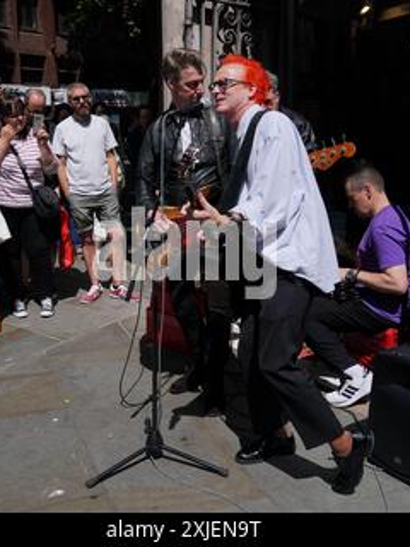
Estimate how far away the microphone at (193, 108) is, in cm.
360.0
